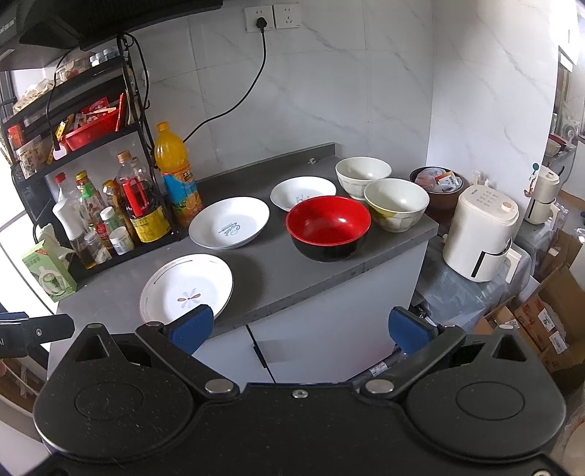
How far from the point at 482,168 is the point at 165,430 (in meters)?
1.28

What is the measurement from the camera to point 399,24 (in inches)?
30.48

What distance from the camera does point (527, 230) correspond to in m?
0.92

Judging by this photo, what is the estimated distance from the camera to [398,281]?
696mm

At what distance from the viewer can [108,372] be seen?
51 millimetres

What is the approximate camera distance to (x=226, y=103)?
738mm

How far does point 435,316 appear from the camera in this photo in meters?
0.92

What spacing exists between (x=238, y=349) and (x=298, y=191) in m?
0.46

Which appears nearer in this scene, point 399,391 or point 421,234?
point 399,391

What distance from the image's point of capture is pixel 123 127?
0.49 meters

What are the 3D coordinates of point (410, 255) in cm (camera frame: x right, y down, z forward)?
(28.6, 3.5, 64.9)

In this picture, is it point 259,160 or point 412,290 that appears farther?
point 259,160

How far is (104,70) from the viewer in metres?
0.43

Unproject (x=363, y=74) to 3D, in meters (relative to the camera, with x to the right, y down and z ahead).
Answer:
(0.245, -0.615, 0.859)

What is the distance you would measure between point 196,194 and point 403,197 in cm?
54.4

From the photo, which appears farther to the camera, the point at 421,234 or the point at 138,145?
the point at 138,145

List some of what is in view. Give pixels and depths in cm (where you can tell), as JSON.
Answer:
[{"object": "small plate", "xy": [303, 192]}, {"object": "flower plate", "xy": [186, 287], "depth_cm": 54.4}, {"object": "white appliance", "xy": [480, 230], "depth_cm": 67.7}]

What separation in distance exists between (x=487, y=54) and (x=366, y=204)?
83.5cm
